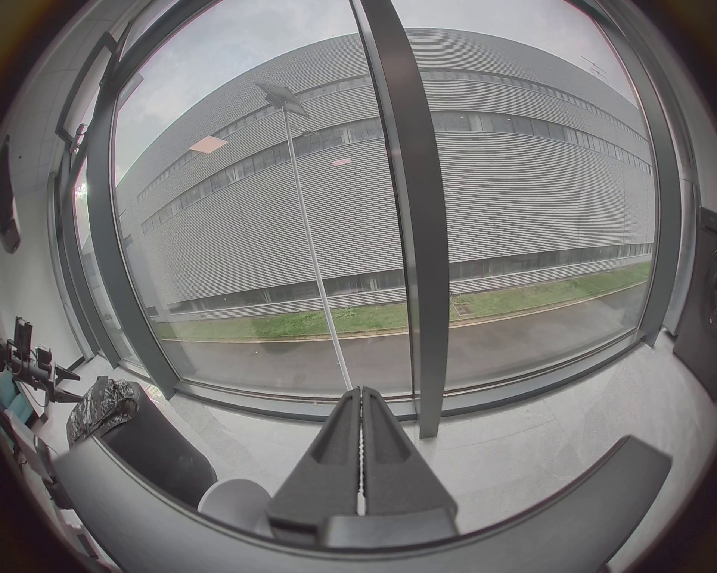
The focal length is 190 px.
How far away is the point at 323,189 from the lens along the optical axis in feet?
1.574

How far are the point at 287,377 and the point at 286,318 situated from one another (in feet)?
0.989

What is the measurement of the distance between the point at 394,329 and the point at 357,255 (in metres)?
0.259

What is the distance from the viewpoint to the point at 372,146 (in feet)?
1.398

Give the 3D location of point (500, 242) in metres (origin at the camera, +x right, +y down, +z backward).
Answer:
(0.412, -0.130, -0.471)

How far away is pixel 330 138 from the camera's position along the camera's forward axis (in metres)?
0.426

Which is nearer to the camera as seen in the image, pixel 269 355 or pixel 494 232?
pixel 494 232

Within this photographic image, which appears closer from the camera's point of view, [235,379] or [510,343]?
[510,343]

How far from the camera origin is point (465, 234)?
47.8 cm

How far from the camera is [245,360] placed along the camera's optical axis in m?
0.748

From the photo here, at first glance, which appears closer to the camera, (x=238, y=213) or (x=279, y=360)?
(x=238, y=213)

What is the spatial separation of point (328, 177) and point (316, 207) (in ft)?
0.283

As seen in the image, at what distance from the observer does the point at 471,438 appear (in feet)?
1.599

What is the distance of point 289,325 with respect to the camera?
64.7cm

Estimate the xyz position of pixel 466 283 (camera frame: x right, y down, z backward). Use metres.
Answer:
(0.323, -0.012, -0.527)

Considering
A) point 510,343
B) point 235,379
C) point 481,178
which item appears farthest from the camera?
point 235,379

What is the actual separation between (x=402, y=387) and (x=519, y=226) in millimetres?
684

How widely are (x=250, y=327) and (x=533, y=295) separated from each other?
1.029 metres

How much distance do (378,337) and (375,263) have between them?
0.803 ft

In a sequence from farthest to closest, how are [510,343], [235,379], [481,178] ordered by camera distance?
1. [235,379]
2. [510,343]
3. [481,178]

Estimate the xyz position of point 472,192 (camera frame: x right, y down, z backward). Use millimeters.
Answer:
(307, -254, -435)

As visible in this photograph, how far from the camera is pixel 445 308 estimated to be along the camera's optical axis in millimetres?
372

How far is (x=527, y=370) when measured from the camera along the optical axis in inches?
23.65
